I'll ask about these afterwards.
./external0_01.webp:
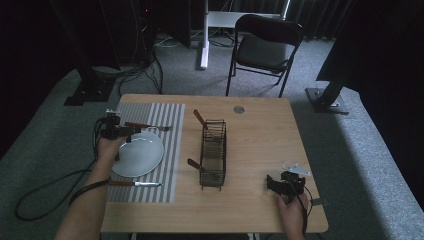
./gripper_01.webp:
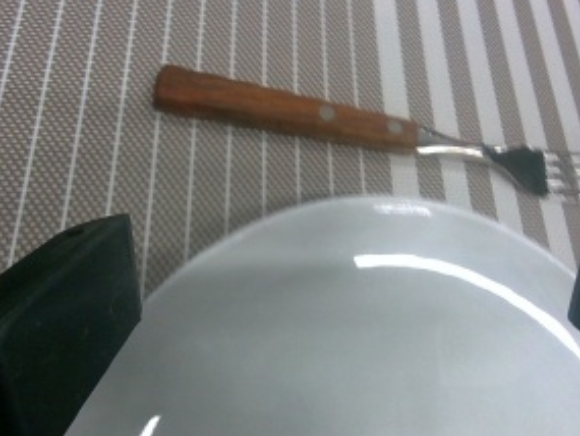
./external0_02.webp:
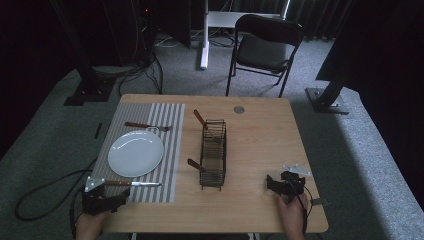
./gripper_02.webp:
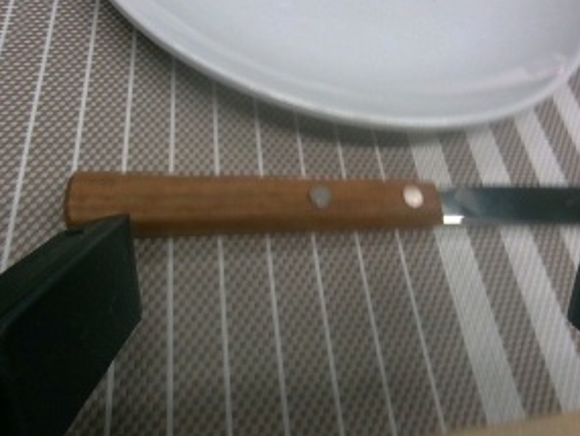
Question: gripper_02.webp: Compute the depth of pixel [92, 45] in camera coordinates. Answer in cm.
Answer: 14.6 cm

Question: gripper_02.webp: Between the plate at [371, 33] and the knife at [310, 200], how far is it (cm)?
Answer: 8.4 cm

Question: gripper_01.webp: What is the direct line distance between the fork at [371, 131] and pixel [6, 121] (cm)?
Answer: 12.8 cm

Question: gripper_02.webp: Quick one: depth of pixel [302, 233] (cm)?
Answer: 12.5 cm

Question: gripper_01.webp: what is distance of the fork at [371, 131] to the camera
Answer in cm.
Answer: 16.9 cm

